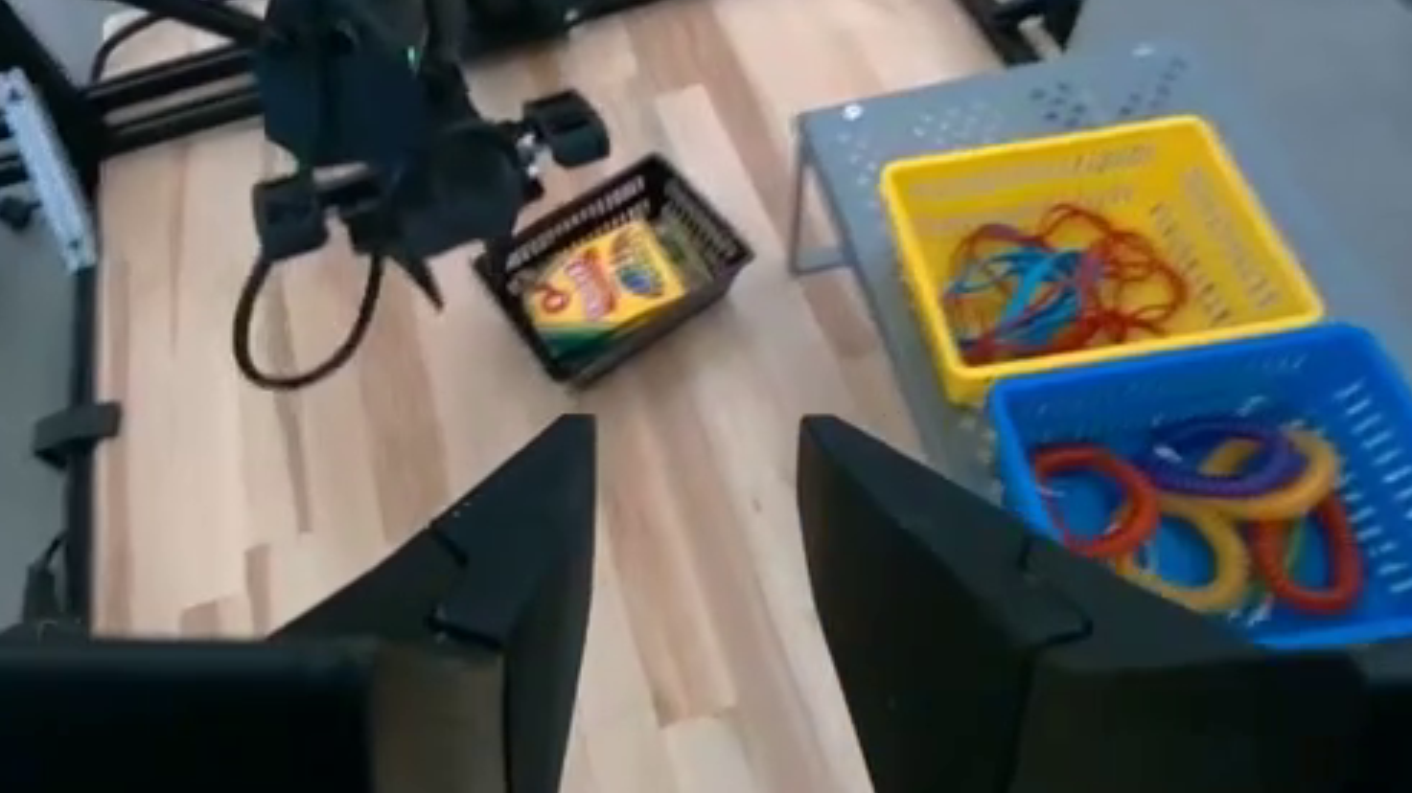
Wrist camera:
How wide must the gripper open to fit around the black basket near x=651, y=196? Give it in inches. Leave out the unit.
6.1
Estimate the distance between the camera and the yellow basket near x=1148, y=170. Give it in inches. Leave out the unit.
17.5
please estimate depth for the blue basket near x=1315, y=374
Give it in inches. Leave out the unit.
14.7
